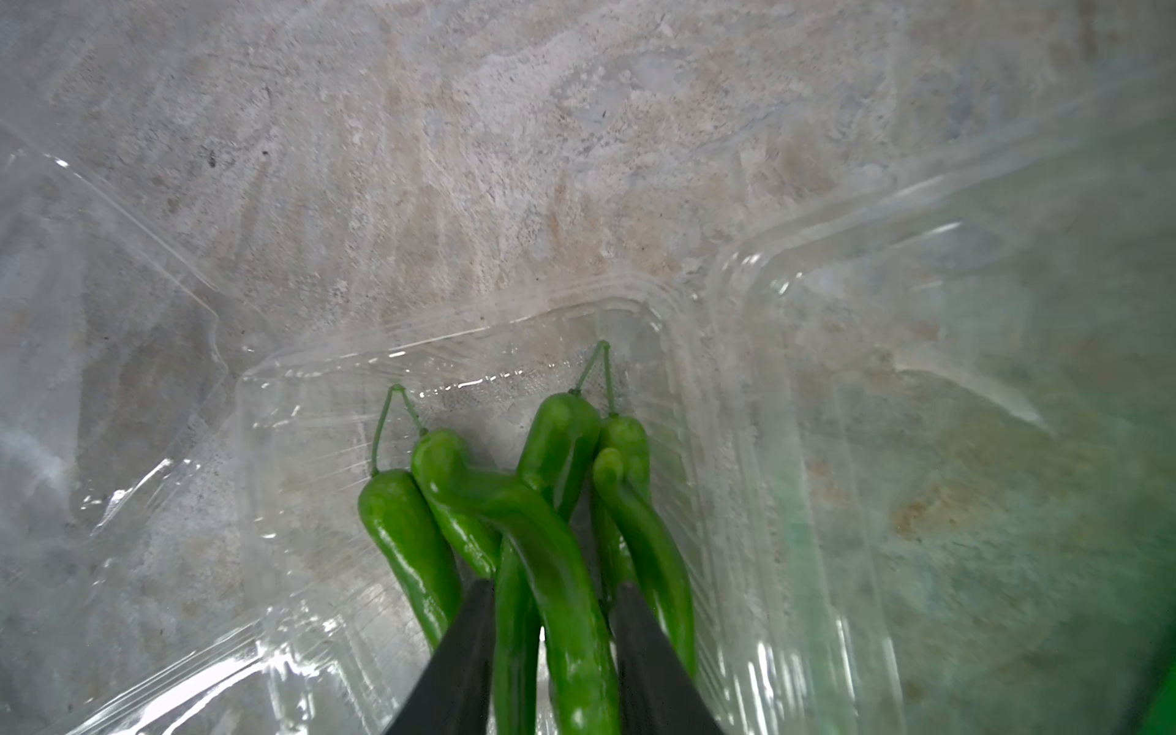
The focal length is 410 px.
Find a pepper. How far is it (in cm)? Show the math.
Pixel: (394, 509)
Edges: (367, 531), (430, 512)
Apparent size = sqrt((430 - 367)^2 + (531 - 512)^2) = 66 px
True size ≈ 2.2 cm
Distance from the camera = focal length * true size / apparent size = 410 * 2.2 / 66 = 13.7 cm
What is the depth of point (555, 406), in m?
0.140
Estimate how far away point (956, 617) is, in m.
0.150
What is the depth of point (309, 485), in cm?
18.0
